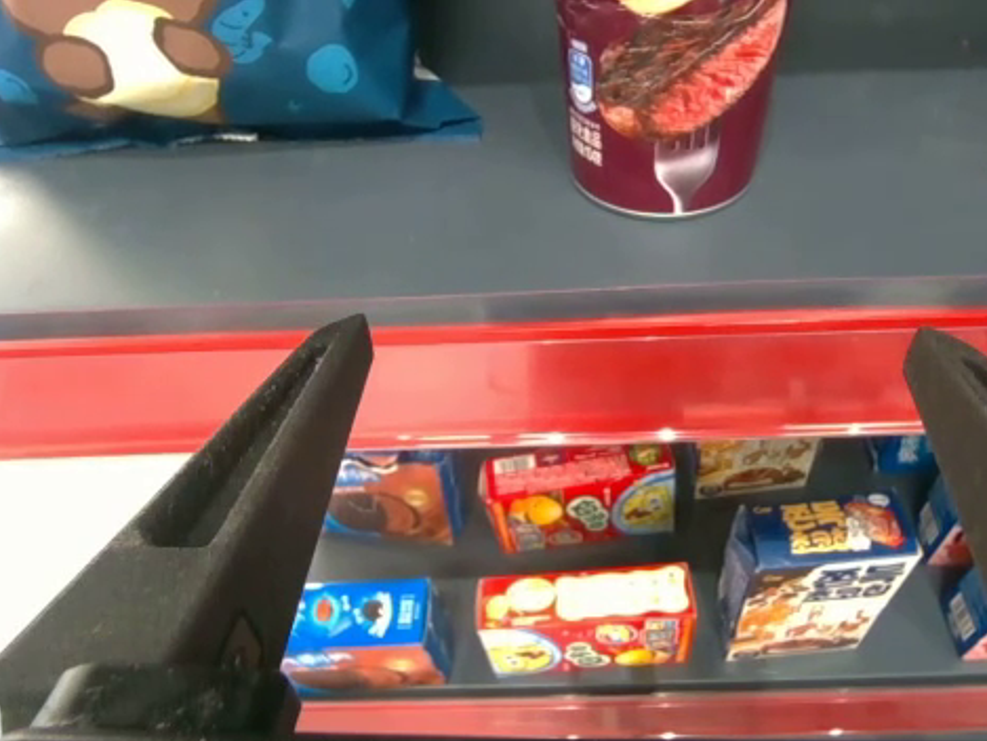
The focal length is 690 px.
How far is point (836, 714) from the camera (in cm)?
48.5
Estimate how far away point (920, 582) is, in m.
0.518
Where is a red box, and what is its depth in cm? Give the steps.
Location: (605, 617)
Opposite edges: (479, 628), (695, 612)
Apparent size = √((695 − 479)² + (628 − 612)²) = 217 px
True size ≈ 14.2 cm
Distance = focal length × true size / apparent size = 690 × 14.2 / 217 = 45.2 cm
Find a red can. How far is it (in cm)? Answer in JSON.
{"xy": [670, 57], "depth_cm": 18.6}
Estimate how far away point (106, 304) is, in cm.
20.2
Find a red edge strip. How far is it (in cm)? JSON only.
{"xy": [748, 373], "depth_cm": 20.6}
